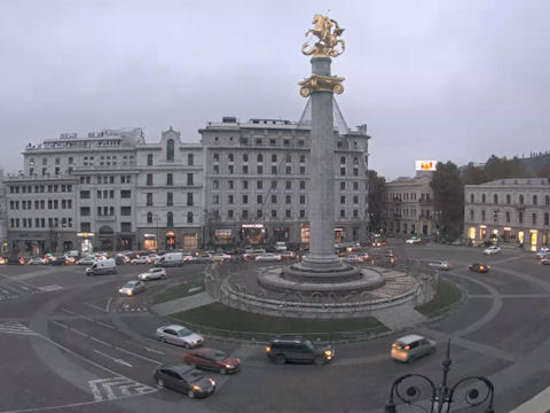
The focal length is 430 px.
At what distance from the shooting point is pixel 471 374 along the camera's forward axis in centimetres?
2212

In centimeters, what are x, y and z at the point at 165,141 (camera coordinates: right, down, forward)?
(-1908, -1131, 7636)

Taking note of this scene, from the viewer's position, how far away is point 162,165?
250 feet

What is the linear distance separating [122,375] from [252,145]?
6064cm

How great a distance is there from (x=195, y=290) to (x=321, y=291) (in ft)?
41.2

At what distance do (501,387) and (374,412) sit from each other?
6892 mm

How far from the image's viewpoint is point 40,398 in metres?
20.5

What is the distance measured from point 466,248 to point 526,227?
442 inches

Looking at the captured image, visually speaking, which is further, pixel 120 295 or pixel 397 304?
pixel 120 295

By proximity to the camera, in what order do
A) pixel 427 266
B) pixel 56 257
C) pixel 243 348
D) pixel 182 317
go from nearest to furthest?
pixel 243 348 < pixel 182 317 < pixel 427 266 < pixel 56 257

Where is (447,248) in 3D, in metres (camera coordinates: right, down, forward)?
(30.15, 7.30, 75.37)

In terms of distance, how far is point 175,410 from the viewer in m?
19.2

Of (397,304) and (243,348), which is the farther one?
(397,304)

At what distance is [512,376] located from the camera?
2176cm

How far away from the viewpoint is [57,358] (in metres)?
25.6

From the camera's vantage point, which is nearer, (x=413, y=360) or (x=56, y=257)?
(x=413, y=360)

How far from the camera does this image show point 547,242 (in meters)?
72.0

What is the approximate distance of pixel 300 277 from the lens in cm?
3899

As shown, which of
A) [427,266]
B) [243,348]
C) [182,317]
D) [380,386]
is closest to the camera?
[380,386]

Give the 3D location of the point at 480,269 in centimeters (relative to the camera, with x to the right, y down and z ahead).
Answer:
(2435, 739, 5096)

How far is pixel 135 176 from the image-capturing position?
76095 mm

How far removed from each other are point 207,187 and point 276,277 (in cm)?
4033

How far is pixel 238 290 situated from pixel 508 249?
178ft
